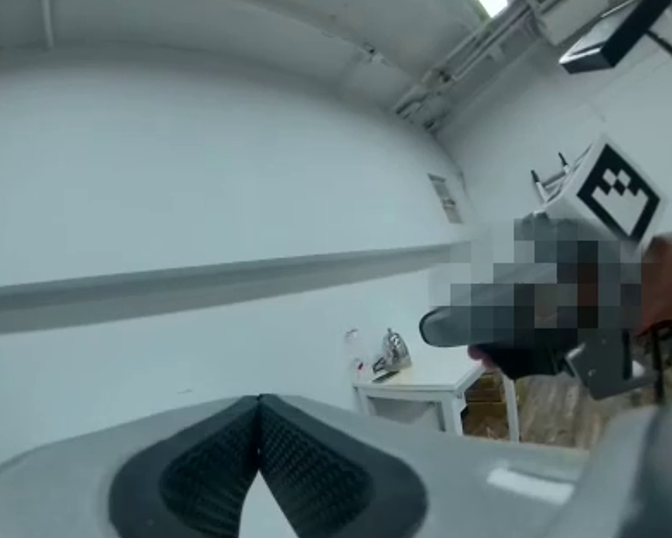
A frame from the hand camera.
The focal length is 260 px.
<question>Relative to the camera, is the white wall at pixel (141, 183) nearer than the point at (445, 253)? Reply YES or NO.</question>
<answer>YES</answer>
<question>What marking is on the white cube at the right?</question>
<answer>It has a black and white square marker with a blocky pixel pattern.</answer>
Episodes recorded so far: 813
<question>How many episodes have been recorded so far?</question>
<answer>813 episodes</answer>
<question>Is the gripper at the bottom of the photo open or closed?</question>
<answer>The gripper looks closed, with its two fingertips touching.</answer>
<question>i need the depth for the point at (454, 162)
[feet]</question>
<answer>about 10.4 ft</answer>
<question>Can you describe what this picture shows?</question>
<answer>A gripper with dark fingertips is in front in a white-walled room, with a small white table in the background and another hand-held device with a black and white marker on the right.</answer>
